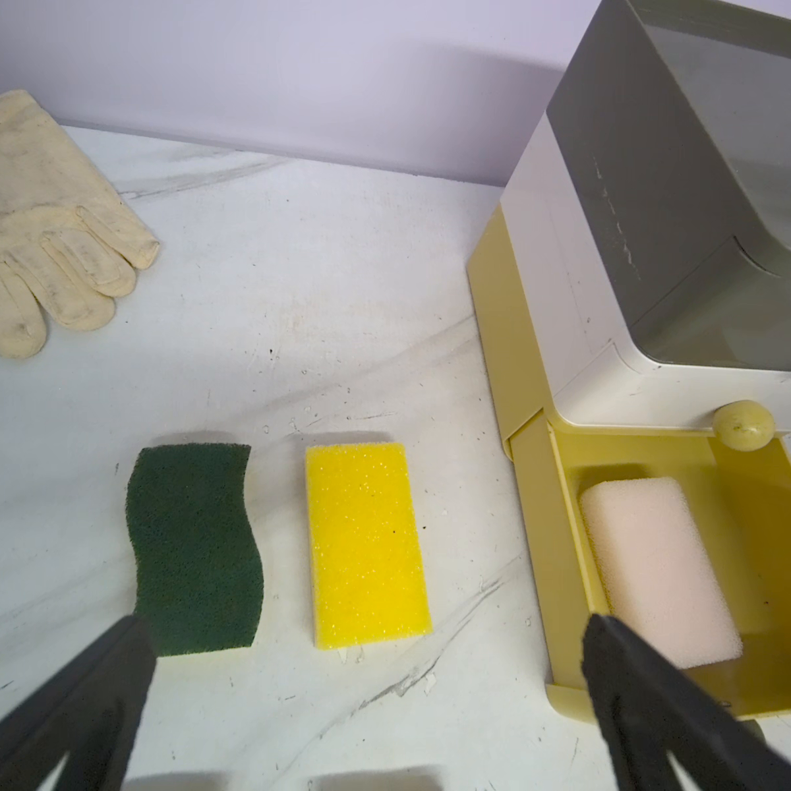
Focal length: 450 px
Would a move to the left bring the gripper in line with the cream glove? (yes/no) Yes.
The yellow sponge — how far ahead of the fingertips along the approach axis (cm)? Approximately 14.7 centimetres.
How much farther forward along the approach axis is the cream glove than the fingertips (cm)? Approximately 30.9 centimetres.
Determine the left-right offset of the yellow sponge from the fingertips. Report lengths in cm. Left: 0.3 centimetres.
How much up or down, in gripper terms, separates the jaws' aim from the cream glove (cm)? Up: 5.0 centimetres.
